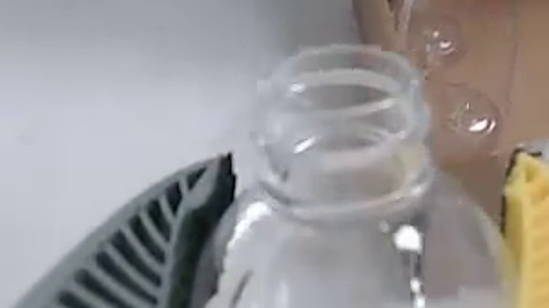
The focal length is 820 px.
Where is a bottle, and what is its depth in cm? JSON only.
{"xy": [352, 292], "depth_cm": 9.3}
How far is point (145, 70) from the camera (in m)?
0.34
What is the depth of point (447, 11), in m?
0.27
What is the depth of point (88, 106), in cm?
32.7
